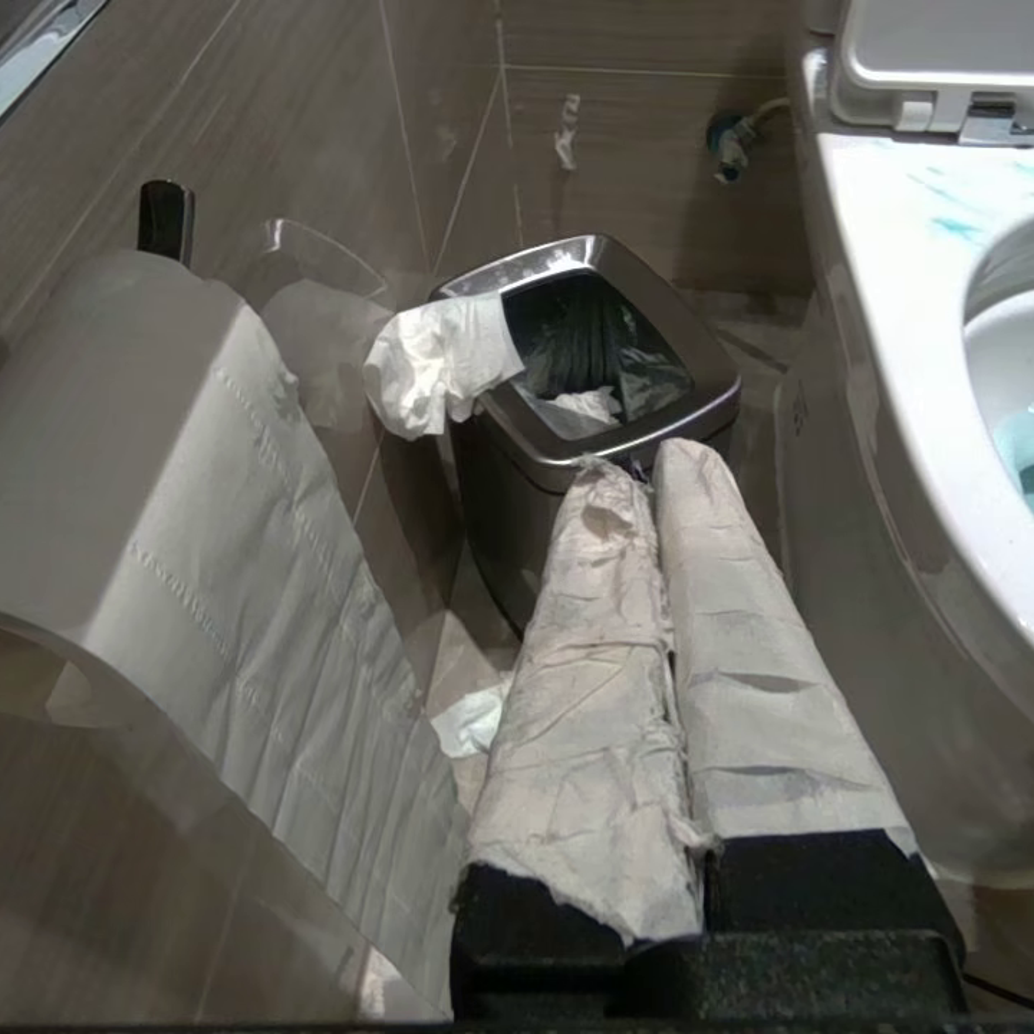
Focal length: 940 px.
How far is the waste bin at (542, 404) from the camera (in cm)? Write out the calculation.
Physical size ~ 22.2 cm
Opposite edges: (458, 477), (674, 290)
Size in the image = sqrt((674 - 458)**2 + (477 - 290)**2) = 286 px
Distance from the camera = focal length * physical size / size in the image = 940 * 22.2 / 286 = 73.0 cm
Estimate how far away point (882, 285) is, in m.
0.538
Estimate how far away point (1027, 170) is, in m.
0.597
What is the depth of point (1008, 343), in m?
0.635
